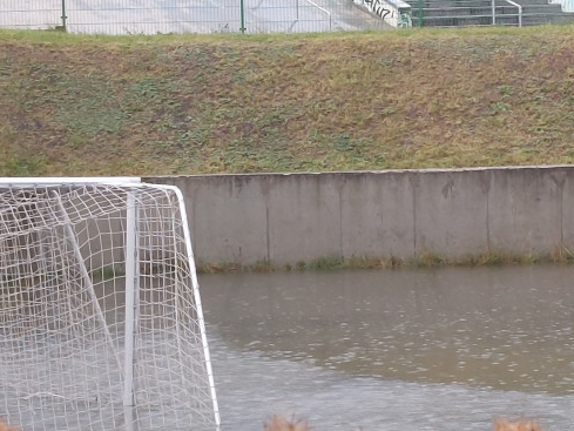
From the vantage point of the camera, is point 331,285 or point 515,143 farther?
point 515,143

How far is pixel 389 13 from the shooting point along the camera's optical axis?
2774 centimetres

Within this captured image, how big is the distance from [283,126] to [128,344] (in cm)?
1127

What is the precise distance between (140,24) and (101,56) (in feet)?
10.7

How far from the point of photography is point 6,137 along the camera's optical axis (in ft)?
72.2

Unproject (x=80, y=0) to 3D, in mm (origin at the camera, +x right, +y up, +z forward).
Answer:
(-3851, 3998, 27306)

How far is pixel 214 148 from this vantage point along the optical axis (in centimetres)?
2177

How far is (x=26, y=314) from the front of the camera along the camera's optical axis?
14119 mm

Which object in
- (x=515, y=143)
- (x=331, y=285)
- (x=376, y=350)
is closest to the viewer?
(x=376, y=350)

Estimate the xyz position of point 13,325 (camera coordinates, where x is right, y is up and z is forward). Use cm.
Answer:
(-263, -106, 1392)

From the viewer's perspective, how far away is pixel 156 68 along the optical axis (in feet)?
77.6

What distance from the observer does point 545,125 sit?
22.0m

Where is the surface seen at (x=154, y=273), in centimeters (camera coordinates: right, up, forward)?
(-168, -73, 1835)

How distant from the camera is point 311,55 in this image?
945 inches

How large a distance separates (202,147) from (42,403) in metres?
10.8

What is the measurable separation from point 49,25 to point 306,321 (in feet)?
43.8

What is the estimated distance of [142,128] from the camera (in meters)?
22.3

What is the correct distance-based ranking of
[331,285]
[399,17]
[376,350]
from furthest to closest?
[399,17]
[331,285]
[376,350]

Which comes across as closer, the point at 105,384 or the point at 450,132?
the point at 105,384

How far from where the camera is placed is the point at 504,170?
19134 millimetres

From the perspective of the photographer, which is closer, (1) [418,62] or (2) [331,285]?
(2) [331,285]

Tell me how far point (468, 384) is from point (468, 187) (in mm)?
7904

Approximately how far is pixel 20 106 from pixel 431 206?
7.17m
